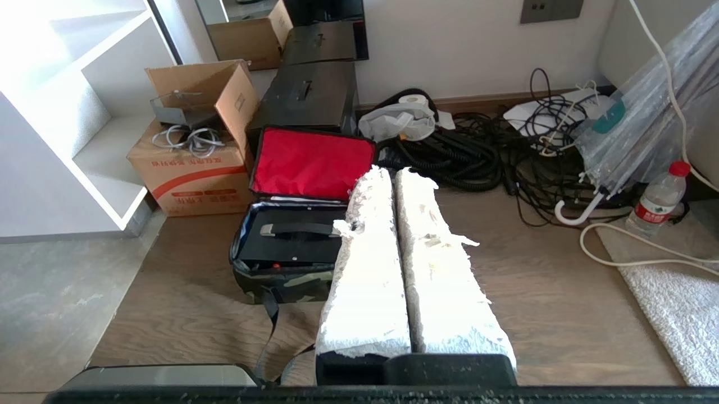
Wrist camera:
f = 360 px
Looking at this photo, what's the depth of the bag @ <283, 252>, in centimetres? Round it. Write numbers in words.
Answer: seventy-seven centimetres
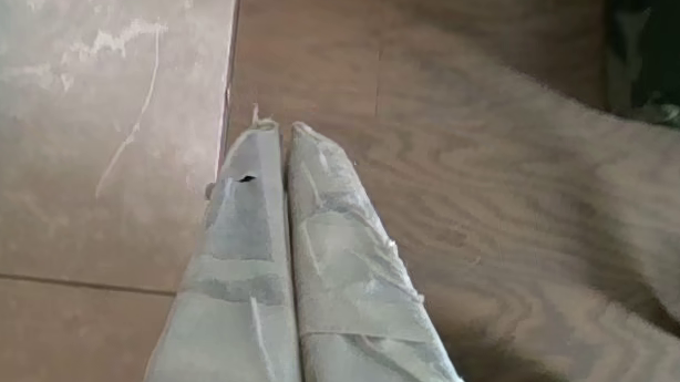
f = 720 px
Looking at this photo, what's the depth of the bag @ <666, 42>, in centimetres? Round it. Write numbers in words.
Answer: sixty centimetres
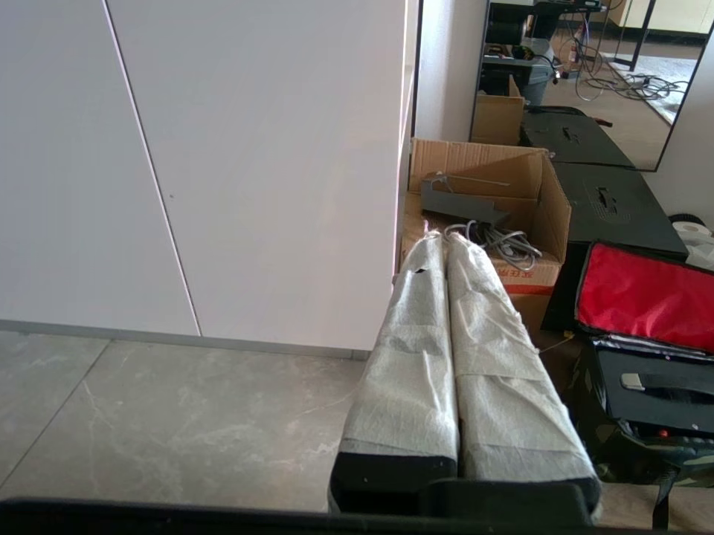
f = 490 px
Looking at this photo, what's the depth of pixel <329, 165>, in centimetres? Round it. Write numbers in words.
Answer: sixty-seven centimetres
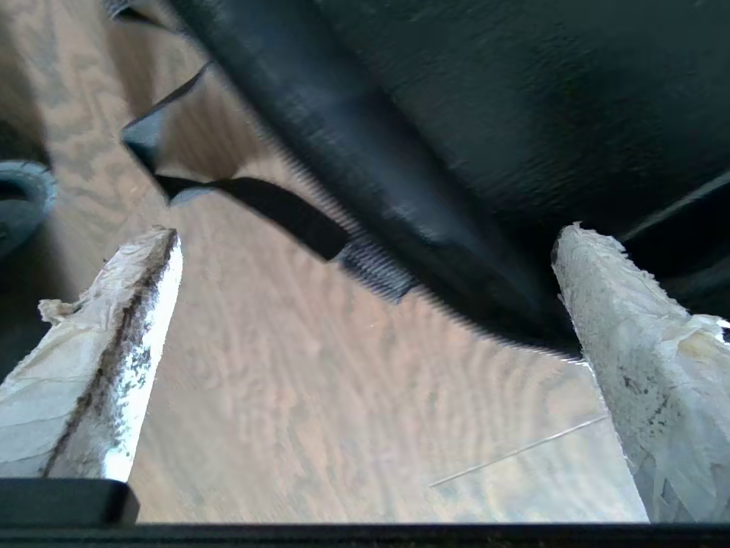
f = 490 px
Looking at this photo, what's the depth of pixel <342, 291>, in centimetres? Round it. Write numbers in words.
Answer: thirty-three centimetres
